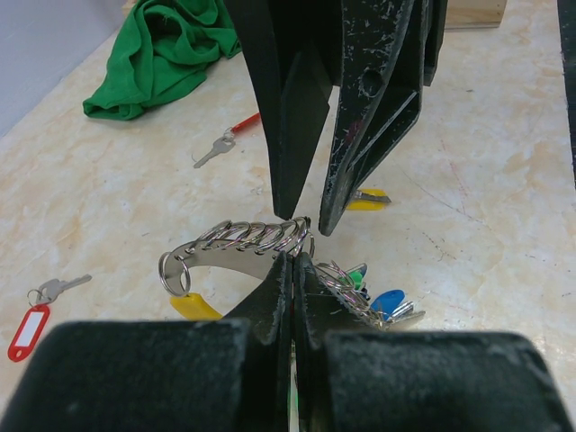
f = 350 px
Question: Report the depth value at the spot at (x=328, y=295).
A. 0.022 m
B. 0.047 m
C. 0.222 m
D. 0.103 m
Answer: D

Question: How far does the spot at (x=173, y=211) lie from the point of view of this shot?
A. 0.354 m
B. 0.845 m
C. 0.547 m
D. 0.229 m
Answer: A

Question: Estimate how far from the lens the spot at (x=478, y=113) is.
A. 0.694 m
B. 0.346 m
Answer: B

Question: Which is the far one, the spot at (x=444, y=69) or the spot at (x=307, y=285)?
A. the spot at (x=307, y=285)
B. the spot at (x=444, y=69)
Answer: B

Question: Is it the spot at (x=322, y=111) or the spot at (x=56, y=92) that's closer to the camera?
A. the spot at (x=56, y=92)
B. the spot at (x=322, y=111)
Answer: B

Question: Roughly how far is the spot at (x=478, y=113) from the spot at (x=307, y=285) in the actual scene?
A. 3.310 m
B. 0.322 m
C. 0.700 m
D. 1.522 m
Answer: B

